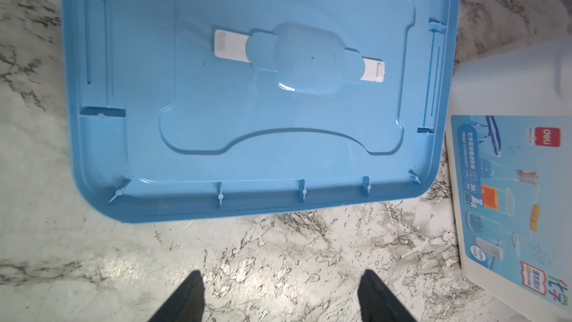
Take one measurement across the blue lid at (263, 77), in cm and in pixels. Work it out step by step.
Real size ~ 34.1 cm
Edge pixels: (66, 77), (450, 77)
Apparent size = 450 - 66 = 384 px
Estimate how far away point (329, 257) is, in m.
0.248
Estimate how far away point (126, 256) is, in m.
0.177
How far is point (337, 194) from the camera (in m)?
0.234
